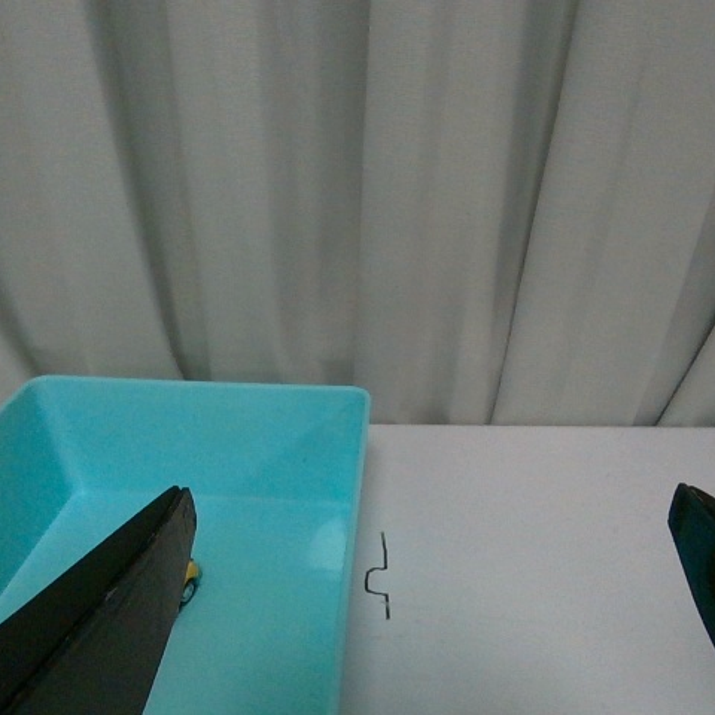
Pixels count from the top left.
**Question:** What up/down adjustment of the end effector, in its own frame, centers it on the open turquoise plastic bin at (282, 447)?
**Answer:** Move 200 millimetres down.

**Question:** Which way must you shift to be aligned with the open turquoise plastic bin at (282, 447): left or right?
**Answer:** Should be left.

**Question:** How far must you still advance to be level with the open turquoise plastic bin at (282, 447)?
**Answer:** That'd be 270 millimetres.

